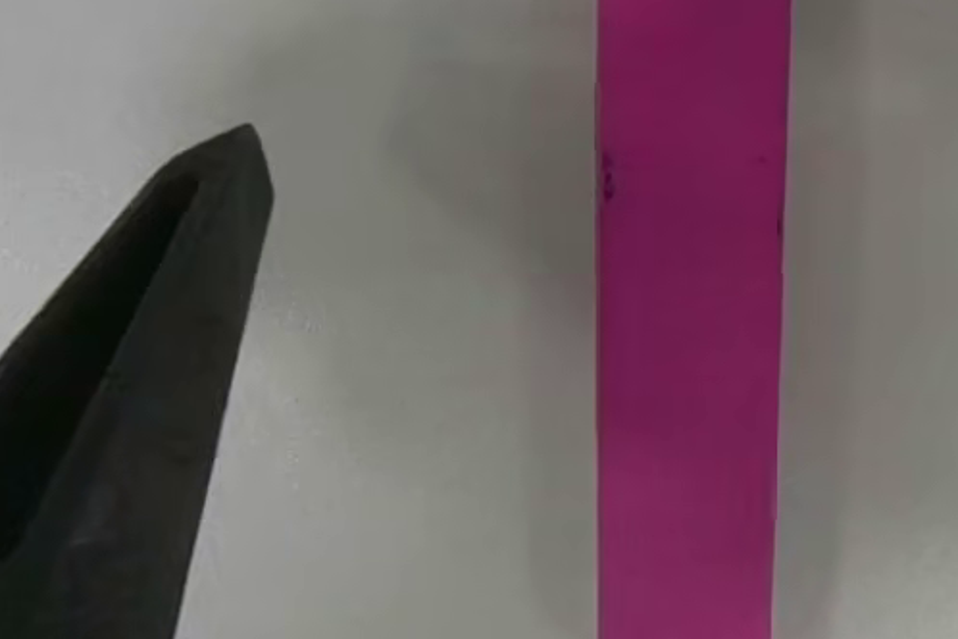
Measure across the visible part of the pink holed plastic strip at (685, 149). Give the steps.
True size: about 1.9 cm
Opposite edges: (600, 148), (785, 151)
Apparent size = sqrt((785 - 600)^2 + (151 - 148)^2) = 185 px
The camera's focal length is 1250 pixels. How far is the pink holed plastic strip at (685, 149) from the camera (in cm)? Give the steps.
Depth = focal length * true size / apparent size = 1250 * 1.9 / 185 = 12.8 cm
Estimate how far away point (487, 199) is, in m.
0.144
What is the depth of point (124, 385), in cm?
8.8
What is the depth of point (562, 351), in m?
0.147
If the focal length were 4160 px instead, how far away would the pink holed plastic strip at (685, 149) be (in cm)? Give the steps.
Depth = focal length * true size / apparent size = 4160 * 1.9 / 185 = 42.7 cm
